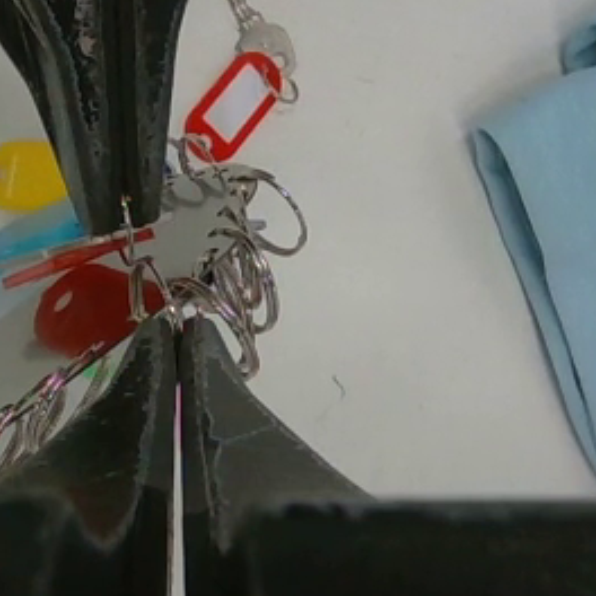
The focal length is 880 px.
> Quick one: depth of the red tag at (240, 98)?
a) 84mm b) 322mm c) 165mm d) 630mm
b
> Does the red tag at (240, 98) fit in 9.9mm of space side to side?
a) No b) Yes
a
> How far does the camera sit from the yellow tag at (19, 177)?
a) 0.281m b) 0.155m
a
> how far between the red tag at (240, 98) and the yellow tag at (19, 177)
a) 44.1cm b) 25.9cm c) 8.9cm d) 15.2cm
c
